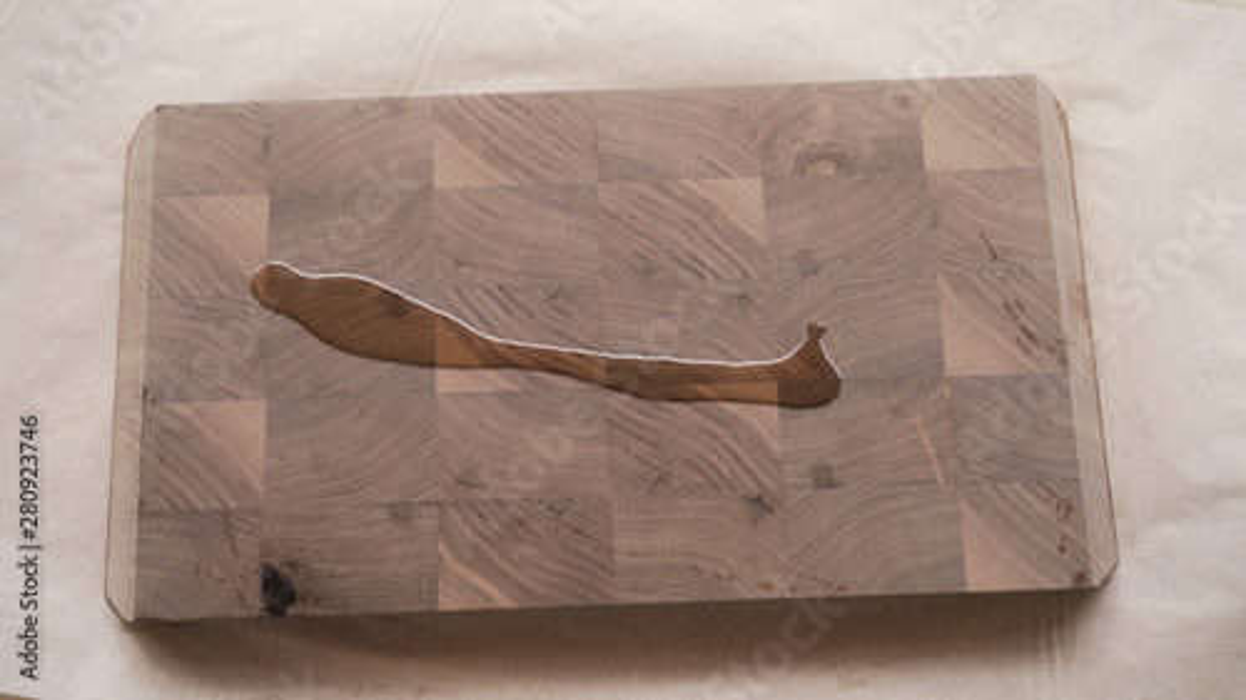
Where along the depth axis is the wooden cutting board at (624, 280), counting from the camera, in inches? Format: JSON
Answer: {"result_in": 24.5}
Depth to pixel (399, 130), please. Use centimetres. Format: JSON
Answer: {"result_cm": 63.7}
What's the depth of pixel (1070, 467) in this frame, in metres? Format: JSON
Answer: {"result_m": 0.609}
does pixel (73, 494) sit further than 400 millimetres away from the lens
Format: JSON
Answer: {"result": true}
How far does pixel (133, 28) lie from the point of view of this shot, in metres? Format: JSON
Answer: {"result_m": 0.683}
